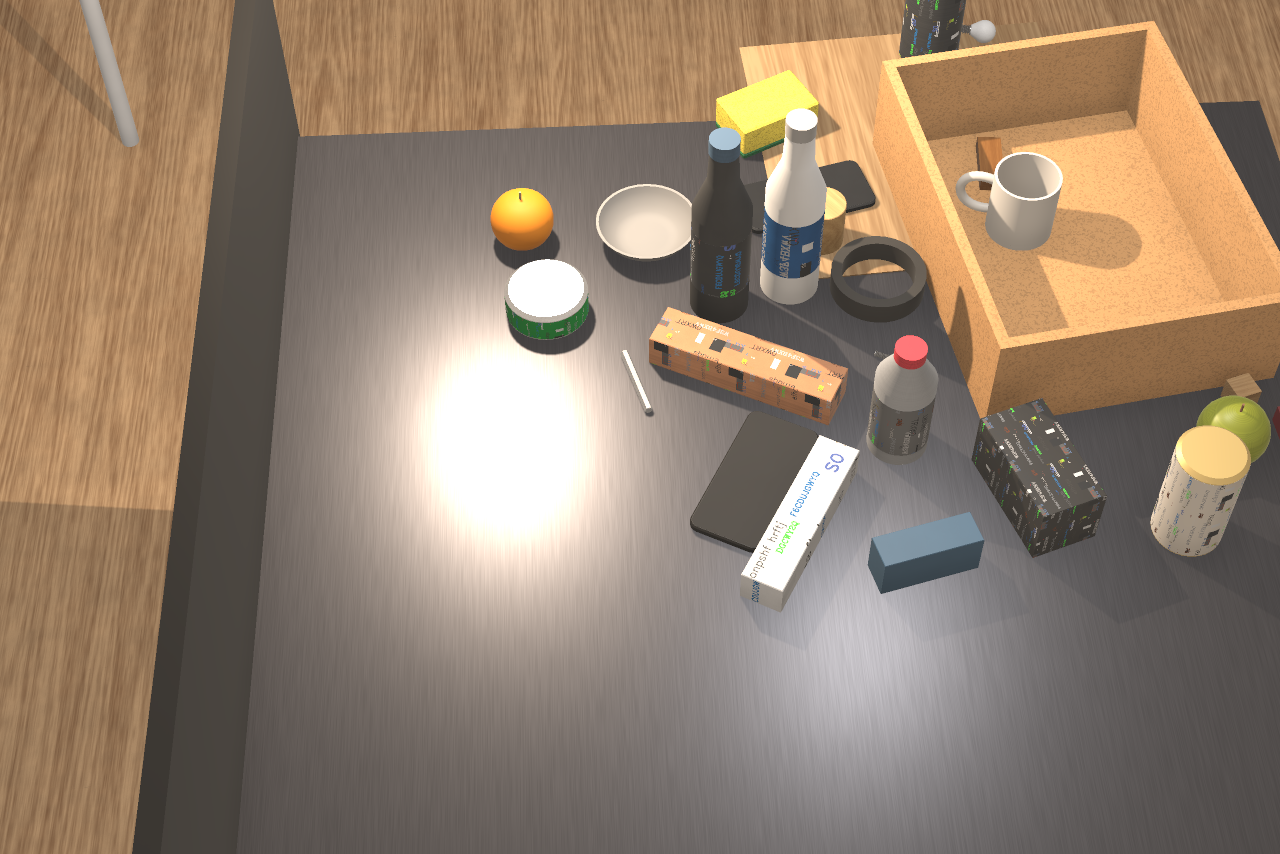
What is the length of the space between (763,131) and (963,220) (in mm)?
236

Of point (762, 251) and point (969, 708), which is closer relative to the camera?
point (969, 708)

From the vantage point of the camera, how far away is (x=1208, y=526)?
5.864 ft

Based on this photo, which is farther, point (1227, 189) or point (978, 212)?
point (978, 212)

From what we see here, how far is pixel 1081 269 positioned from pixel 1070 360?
0.692 ft

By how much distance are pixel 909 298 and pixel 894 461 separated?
19.2 cm

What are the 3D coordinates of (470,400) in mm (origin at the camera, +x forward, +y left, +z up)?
(1950, 168, 26)

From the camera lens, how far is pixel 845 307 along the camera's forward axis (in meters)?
2.008

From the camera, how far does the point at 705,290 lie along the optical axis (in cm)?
197.3

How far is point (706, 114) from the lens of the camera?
3.287m

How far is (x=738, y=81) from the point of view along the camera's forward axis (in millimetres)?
3335

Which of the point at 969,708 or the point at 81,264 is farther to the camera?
the point at 81,264

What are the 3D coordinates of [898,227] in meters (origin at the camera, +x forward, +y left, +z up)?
(2.084, -0.273, 0.211)

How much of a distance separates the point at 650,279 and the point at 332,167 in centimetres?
38.3

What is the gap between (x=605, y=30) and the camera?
341.6 cm

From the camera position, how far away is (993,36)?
2244 millimetres

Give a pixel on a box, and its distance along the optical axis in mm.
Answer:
[799, 524], 1812 mm

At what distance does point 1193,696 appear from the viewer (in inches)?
68.55
